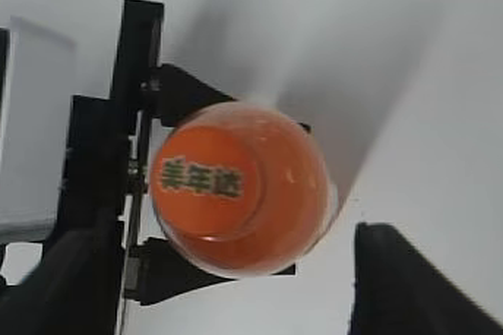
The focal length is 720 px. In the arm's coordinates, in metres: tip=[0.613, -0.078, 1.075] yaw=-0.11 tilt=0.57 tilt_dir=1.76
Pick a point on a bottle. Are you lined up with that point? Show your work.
Bottle: at (243, 193)
Where the gripper would land: (284, 252)
Offset right in the image ≈ -0.008 m
Offset up in the image ≈ 0.017 m
Image right, in the arm's axes = (cos(yaw), sin(yaw)) = (cos(-0.11), sin(-0.11)) = (0.994, -0.110)
Image up, in the arm's axes = (-sin(yaw), cos(yaw)) = (0.110, 0.994)
Move = offset right × image right + offset up × image up = -0.008 × (0.994, -0.110) + 0.017 × (0.110, 0.994) = (-0.006, 0.018) m
Target = tip + move = (0.613, -0.078) + (-0.006, 0.018) = (0.607, -0.060) m
Length of the move = √((-0.006)² + 0.018²) = 0.019 m
Lined up (within 0.02 m)? 0.019 < 0.02, so yes
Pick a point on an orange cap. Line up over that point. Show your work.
Orange cap: at (208, 176)
Where the gripper would land: (284, 252)
Offset right in the image ≈ -0.017 m
Offset up in the image ≈ 0.022 m
Image right, in the arm's axes = (cos(yaw), sin(yaw)) = (cos(-0.11), sin(-0.11)) = (0.994, -0.110)
Image up, in the arm's axes = (-sin(yaw), cos(yaw)) = (0.110, 0.994)
Move = offset right × image right + offset up × image up = -0.017 × (0.994, -0.110) + 0.022 × (0.110, 0.994) = (-0.014, 0.024) m
Target = tip + move = (0.613, -0.078) + (-0.014, 0.024) = (0.599, -0.054) m
Length of the move = √((-0.014)² + 0.024²) = 0.028 m
Already lined up (within 0.02 m)? 0.028 ≥ 0.02, so no
